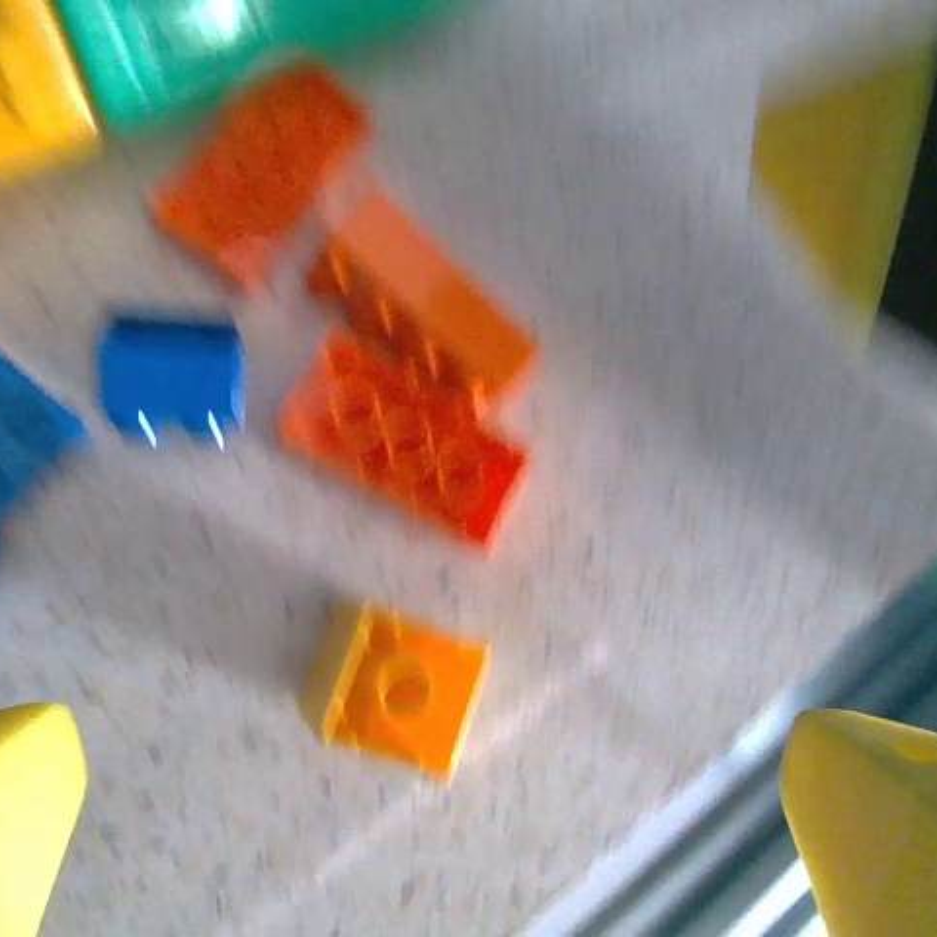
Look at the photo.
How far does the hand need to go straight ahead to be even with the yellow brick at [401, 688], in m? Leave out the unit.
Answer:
0.063
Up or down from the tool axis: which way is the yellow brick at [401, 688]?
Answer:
down
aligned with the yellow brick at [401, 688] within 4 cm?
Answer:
No.
